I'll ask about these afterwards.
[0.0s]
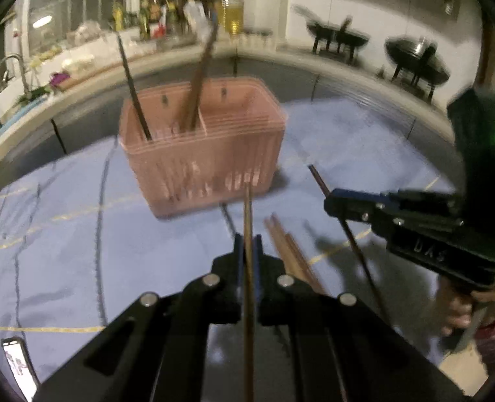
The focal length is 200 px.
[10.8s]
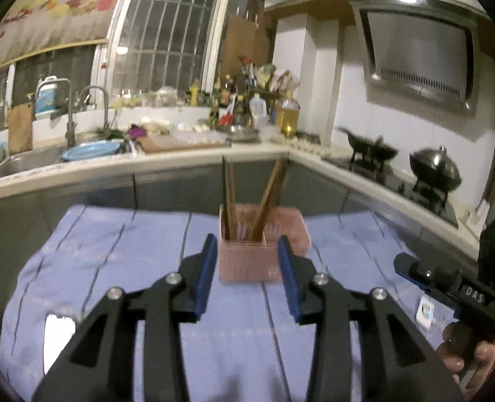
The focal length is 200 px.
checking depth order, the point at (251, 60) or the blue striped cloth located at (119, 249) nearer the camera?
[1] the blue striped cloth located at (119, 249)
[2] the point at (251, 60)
[1]

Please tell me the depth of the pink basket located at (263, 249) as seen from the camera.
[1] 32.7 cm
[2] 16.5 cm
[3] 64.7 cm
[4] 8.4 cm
[1]

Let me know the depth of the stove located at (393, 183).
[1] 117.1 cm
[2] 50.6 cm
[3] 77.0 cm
[3]

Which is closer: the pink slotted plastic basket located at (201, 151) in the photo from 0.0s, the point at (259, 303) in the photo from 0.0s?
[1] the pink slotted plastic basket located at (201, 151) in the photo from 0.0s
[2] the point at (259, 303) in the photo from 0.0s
[2]

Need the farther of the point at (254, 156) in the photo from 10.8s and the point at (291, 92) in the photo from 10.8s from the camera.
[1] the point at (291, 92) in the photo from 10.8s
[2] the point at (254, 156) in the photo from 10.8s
[1]

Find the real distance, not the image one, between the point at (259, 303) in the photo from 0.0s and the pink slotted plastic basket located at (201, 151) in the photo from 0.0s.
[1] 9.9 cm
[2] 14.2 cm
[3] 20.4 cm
[2]

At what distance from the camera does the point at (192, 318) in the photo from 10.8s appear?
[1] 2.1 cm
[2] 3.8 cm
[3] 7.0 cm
[3]

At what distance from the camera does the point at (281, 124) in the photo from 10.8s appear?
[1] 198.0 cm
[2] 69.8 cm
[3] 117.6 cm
[3]

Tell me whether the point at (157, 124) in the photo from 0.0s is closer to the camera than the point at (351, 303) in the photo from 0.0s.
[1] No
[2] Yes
[1]

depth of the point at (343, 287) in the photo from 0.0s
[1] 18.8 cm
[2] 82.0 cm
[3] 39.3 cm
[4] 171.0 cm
[1]

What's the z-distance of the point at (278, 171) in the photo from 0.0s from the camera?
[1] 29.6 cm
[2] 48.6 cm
[1]

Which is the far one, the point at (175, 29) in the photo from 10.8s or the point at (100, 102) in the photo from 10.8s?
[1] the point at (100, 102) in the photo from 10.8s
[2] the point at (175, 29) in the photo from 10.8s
[2]

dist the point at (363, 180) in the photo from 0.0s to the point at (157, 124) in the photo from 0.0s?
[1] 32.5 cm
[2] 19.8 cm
[1]

